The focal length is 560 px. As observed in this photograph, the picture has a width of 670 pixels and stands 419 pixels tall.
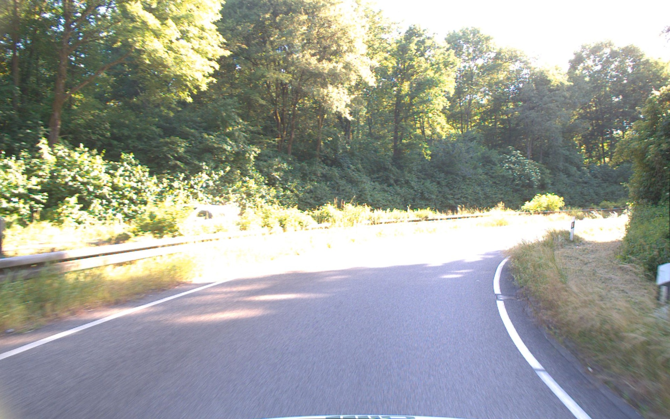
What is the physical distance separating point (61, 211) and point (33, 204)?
3.48ft

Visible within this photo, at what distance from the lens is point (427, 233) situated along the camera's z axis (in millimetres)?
27423

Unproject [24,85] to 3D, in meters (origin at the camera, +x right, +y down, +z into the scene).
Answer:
(-18.11, -6.59, 32.27)

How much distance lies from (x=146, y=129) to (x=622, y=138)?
24155 millimetres

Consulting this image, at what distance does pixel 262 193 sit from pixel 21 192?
13817 mm

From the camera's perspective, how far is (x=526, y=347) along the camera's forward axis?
6.63 metres

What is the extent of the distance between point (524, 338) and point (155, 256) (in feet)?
22.9

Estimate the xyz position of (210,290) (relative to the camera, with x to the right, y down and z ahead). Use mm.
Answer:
(-2230, 1373, 9649)

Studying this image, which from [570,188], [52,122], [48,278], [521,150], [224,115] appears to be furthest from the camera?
[521,150]

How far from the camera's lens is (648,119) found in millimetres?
26265

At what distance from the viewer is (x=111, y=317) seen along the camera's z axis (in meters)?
7.17

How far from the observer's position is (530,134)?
6590 centimetres

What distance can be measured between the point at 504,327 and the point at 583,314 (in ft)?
4.74

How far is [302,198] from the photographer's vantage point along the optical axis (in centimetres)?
3857

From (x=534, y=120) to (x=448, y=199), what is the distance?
2113cm

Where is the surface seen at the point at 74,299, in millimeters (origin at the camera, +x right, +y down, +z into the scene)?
(-3481, 1161, 7369)

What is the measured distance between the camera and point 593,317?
6330 millimetres

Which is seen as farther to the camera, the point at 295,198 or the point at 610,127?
the point at 610,127

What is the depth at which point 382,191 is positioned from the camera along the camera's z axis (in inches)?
1860

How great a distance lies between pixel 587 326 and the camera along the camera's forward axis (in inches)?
252

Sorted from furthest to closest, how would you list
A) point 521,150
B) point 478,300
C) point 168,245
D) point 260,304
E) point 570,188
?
point 521,150 → point 570,188 → point 168,245 → point 478,300 → point 260,304

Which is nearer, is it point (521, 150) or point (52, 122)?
point (52, 122)
